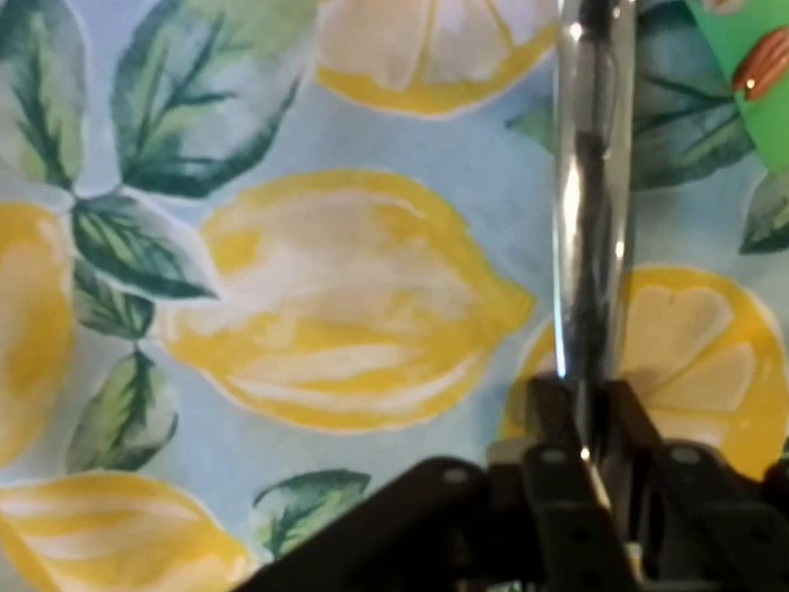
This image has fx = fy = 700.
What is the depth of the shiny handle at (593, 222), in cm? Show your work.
Physical size ≈ 1.5 cm
Edge pixels: (555, 221), (626, 224)
Size in the image = √((626 - 555)² + (224 - 221)²) = 71 px
Depth = focal length · physical size / size in the image = 700 · 1.5 / 71 = 14.8 cm
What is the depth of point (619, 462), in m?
0.148
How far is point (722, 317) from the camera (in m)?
0.167
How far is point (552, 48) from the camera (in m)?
0.146
